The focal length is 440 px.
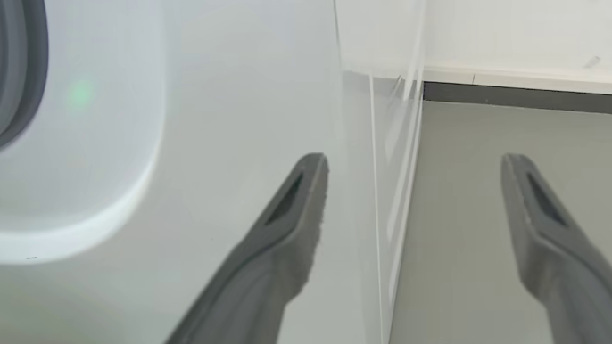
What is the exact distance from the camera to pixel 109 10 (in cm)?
20.6

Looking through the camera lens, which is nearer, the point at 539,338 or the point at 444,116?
the point at 539,338

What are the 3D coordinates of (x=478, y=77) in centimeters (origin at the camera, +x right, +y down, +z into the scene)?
(32.1, -17.9, 77.4)

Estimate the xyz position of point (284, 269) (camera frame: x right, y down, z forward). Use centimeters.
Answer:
(-0.4, 1.8, 8.7)

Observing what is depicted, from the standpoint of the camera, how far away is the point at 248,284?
3.17 inches

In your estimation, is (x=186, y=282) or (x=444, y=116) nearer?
(x=186, y=282)

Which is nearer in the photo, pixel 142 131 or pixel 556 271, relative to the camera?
pixel 556 271

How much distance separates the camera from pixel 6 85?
25.7 cm

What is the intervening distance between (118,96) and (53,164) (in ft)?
0.294

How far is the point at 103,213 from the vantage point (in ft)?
1.010

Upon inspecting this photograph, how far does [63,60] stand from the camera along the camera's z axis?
0.780 ft

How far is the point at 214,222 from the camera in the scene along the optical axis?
0.260 m

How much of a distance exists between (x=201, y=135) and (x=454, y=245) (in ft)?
1.534

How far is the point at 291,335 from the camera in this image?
0.336 m

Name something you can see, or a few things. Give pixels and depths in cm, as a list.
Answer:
- washing machine [213, 49]: 17.9 cm

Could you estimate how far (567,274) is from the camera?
0.071 metres

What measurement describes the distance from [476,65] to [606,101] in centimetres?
25.3

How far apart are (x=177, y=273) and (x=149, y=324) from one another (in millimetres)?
99
